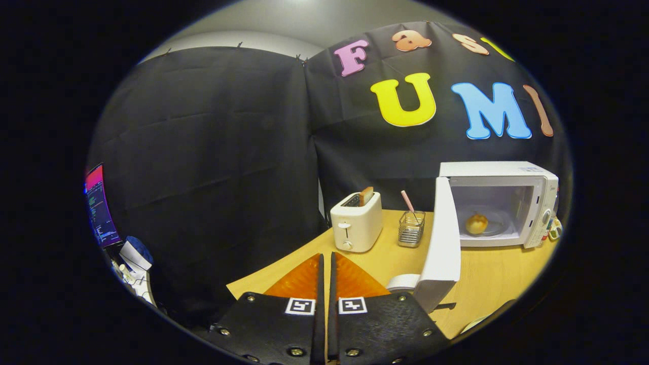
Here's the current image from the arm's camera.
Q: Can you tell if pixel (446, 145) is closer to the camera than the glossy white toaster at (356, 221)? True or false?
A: False
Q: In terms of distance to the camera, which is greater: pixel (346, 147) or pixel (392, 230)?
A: Pixel (346, 147)
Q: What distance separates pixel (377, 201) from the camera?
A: 48.7 cm
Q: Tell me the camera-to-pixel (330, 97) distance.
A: 82.4 cm
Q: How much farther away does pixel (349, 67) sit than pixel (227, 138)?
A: 12.8 cm
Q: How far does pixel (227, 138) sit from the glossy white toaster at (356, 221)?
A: 61.6 cm
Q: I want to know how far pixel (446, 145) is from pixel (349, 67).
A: 72.5 cm
